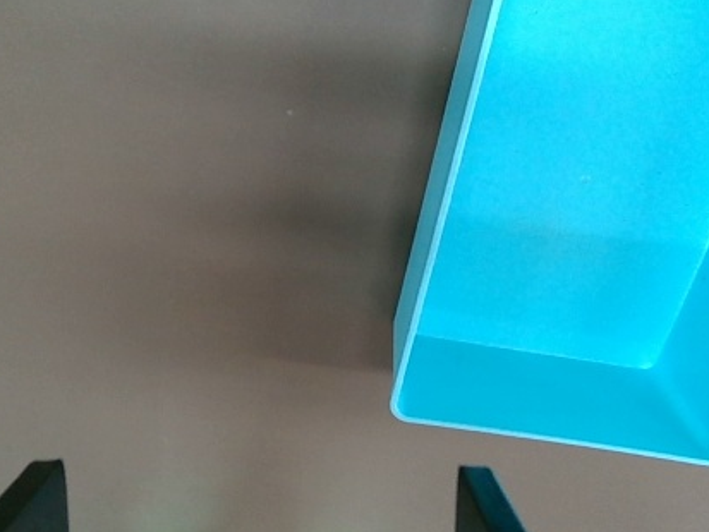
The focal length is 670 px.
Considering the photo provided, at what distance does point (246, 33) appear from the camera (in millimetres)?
439

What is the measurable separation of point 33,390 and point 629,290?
0.501 m

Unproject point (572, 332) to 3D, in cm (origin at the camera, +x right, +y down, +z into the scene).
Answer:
(17.4, 5.2, 54.6)

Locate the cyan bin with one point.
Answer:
(615, 172)

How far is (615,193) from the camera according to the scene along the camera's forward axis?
49.5 cm

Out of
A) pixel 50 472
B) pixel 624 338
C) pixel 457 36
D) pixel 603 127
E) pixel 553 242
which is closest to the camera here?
pixel 50 472

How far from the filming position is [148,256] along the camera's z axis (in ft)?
1.670

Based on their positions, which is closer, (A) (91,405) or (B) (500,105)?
(B) (500,105)

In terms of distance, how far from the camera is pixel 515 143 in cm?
47.7

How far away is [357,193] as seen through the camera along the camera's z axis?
0.491 meters

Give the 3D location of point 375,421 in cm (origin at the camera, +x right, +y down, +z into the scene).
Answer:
(1.7, 13.4, 58.3)

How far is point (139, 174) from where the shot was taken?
48.0cm

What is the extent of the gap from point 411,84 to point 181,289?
23.7cm

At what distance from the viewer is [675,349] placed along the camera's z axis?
539 millimetres

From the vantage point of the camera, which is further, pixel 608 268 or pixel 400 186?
pixel 608 268

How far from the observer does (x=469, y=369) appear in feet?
1.694

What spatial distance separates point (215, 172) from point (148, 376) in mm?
195

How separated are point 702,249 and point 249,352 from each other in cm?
36.1
